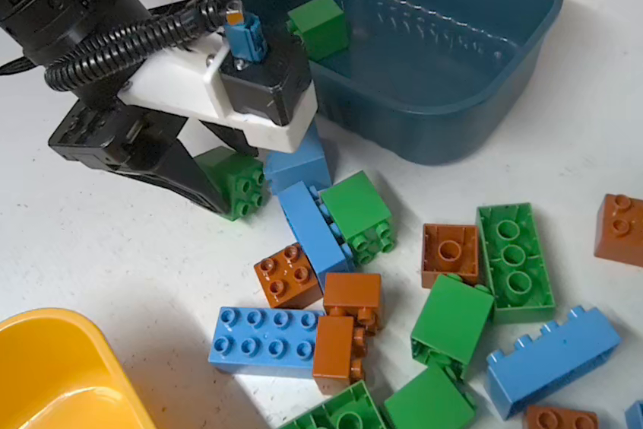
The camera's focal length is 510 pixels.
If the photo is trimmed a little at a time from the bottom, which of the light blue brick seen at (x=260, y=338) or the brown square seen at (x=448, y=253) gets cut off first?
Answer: the light blue brick
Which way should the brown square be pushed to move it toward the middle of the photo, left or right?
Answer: left
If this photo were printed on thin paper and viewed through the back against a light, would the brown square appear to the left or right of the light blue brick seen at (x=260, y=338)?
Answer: left
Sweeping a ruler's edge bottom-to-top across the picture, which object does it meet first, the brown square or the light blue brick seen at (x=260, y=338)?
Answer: the light blue brick
